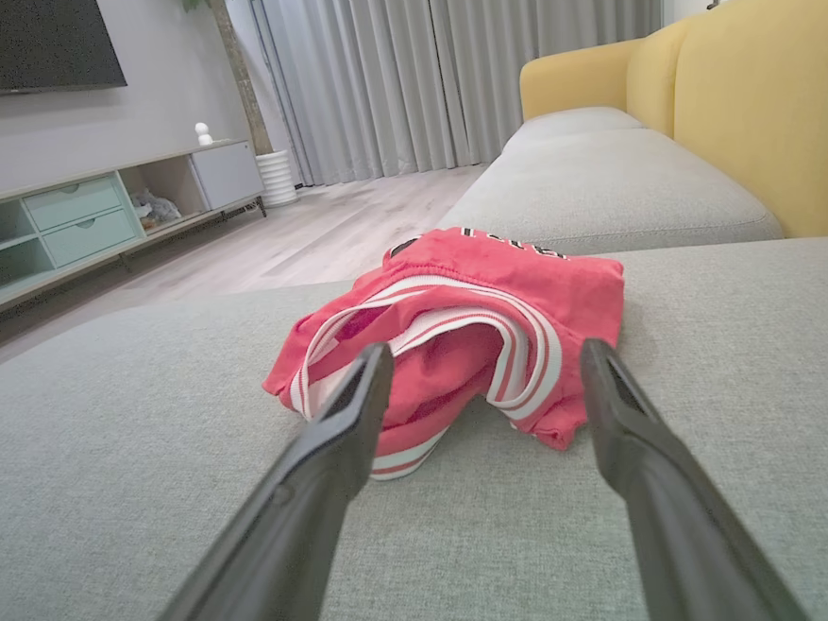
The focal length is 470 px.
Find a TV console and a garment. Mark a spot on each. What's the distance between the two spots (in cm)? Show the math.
TV console: pixel (11, 244), depth ≈ 170.6 cm
Garment: pixel (485, 307), depth ≈ 22.3 cm
Difference in the image plane ≈ 181.2 cm
Depth difference = 170.6 − 22.3 = 148.3 cm
Straight-line distance = √(difference in the image plane² + depth difference²) = √(181.2² + 148.3²) = 234.2 cm
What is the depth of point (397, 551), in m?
0.21
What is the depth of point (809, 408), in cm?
23.7
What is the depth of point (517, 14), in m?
3.32
